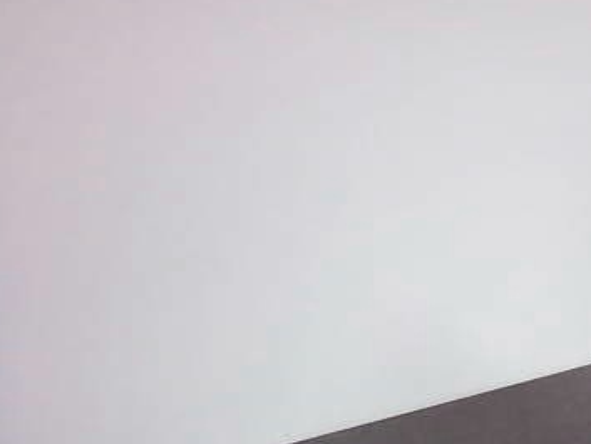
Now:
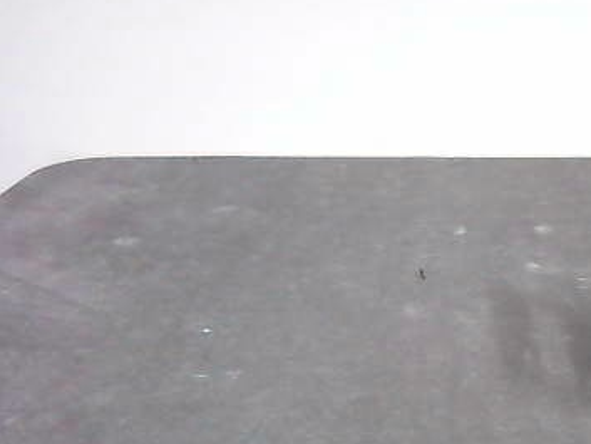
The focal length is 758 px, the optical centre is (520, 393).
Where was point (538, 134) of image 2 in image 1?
[420, 391]
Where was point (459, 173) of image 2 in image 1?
out of view
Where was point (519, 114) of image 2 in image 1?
[401, 381]
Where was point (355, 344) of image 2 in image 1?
out of view
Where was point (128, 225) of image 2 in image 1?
out of view
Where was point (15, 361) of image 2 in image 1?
out of view
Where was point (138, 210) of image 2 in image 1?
out of view
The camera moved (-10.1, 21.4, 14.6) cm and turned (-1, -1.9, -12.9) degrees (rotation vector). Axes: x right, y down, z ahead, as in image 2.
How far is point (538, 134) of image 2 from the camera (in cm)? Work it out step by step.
Same point in image 1: (420, 391)
Lens distortion: small
Without the rotation = (420, 391) rotated by (1, 1.9, 12.9) degrees = (450, 359)
Shift in y = 359 - 134 = 225 px
Pixels from centre = 359 - 393 = -34 px
Depth = (focal length * move down - pixels from centre * move ahead) / shift = (758 * 21.4 - (-34) * 14.6) / 225 = (16221.2 - (-496.4)) / 225 = 16717.6 / 225 = 74.3 cm
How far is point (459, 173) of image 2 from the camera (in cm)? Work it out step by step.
Same point in image 1: out of view, so can't triangulate
Depth by eye ~ 69.8 cm
